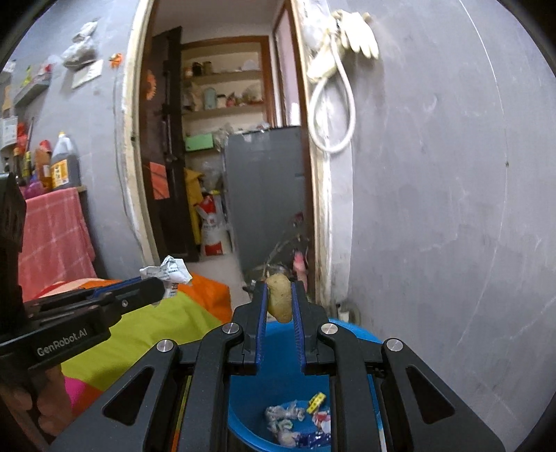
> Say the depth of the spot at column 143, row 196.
~27.6 inches
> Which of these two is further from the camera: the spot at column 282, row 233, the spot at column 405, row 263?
the spot at column 282, row 233
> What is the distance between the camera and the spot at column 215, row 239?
~65.4 inches
